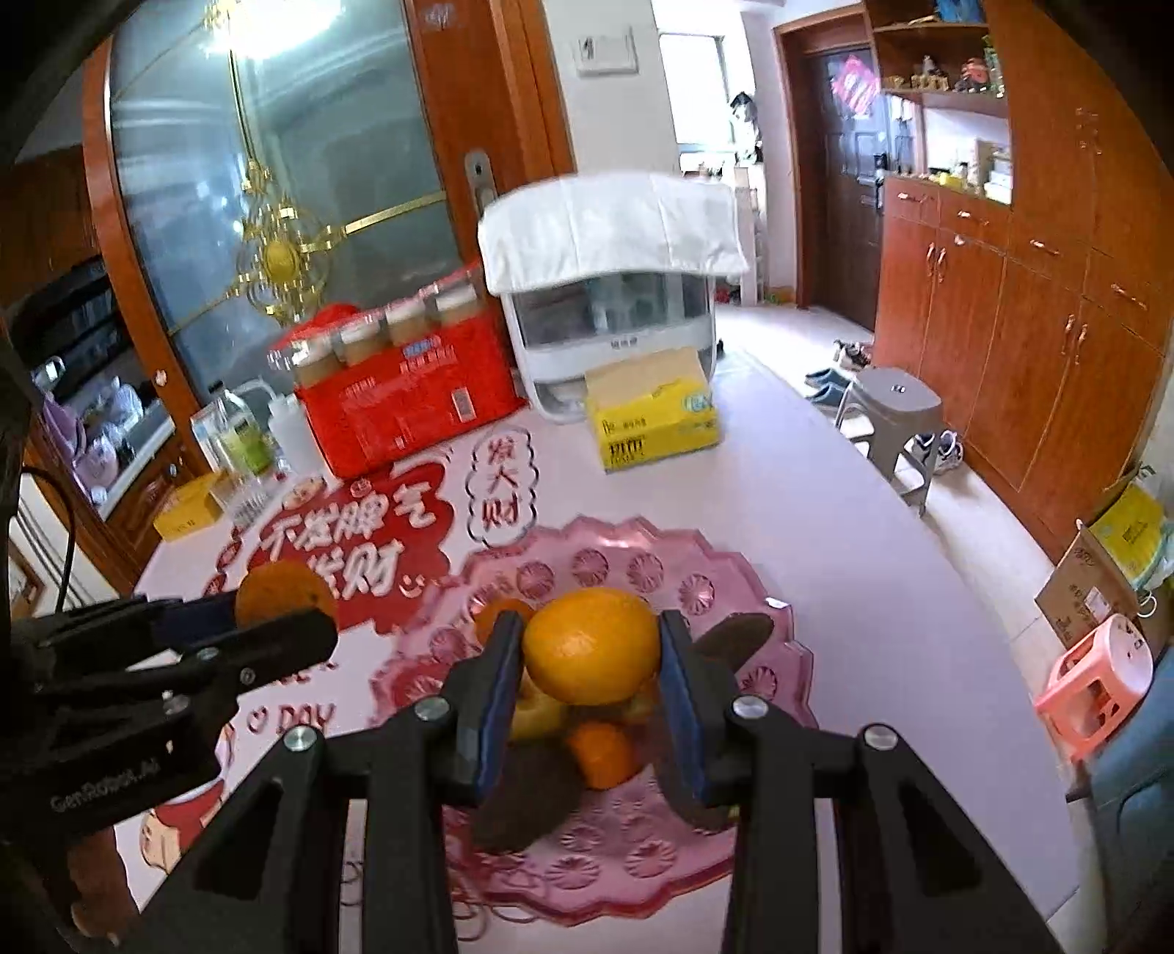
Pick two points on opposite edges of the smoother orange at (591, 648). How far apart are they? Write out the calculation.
True size ≈ 3.0 cm
Edges: (586, 588), (596, 705)
Size in pixels = √((596 − 586)² + (705 − 588)²) = 117 px
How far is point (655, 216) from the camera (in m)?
0.410
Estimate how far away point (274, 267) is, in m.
0.516
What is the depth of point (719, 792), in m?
0.064
